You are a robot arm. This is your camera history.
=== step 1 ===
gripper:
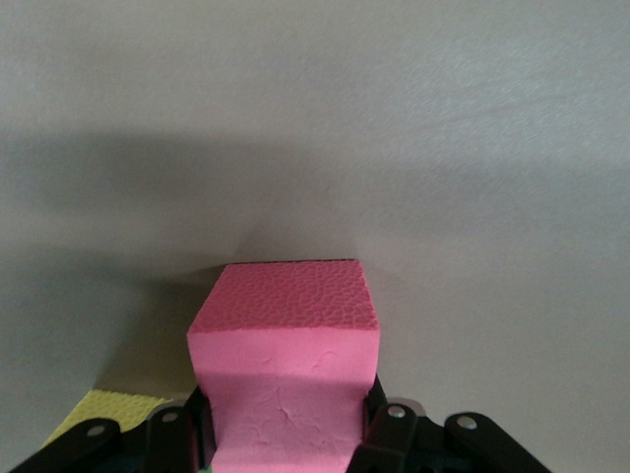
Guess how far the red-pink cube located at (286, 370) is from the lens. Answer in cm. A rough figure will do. 12 centimetres
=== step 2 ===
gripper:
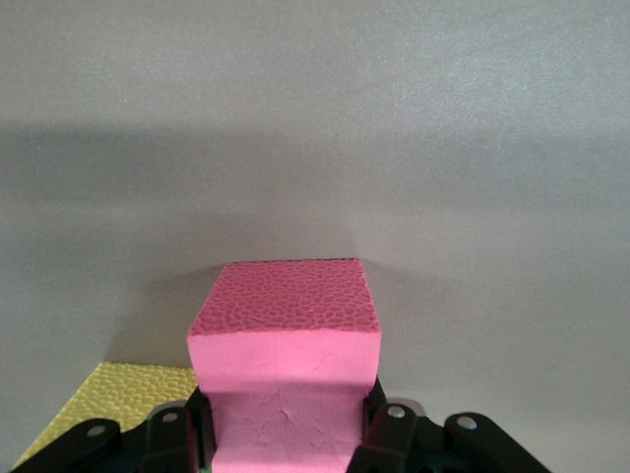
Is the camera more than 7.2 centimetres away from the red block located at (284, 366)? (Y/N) Y
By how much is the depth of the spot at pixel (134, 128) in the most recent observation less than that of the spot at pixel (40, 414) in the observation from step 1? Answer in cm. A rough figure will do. 4 centimetres
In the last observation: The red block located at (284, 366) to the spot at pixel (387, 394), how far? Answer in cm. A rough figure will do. 10 centimetres
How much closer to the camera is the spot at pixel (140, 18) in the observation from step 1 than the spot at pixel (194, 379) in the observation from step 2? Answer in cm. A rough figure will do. 3 centimetres
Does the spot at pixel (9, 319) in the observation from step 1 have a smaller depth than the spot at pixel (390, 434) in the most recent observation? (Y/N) N
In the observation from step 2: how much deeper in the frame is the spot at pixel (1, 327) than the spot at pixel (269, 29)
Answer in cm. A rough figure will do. 4 centimetres
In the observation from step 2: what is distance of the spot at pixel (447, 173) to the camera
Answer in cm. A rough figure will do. 16 centimetres
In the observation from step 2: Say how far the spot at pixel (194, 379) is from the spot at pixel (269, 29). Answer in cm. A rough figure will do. 16 centimetres
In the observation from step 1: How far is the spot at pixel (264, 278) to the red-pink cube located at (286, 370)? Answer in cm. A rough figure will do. 4 centimetres
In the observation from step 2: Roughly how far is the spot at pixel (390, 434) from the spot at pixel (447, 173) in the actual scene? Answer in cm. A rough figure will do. 11 centimetres
